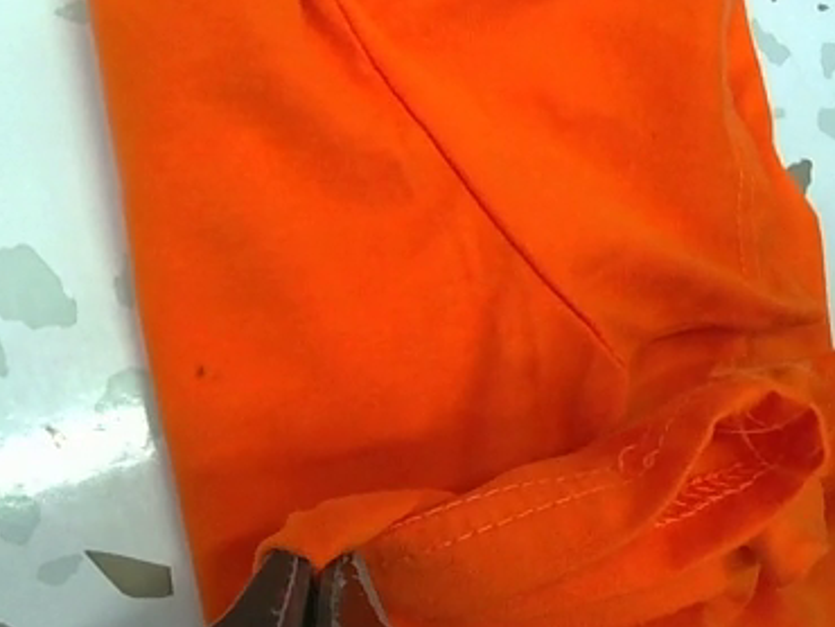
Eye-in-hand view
Query: how far ahead of the gripper tips is the orange cloth at pixel column 475, row 240 along its axis
Result: Roughly 83 mm.
Query: Must the end effector translate rightward to align with the orange cloth at pixel column 475, row 240?
Result: yes
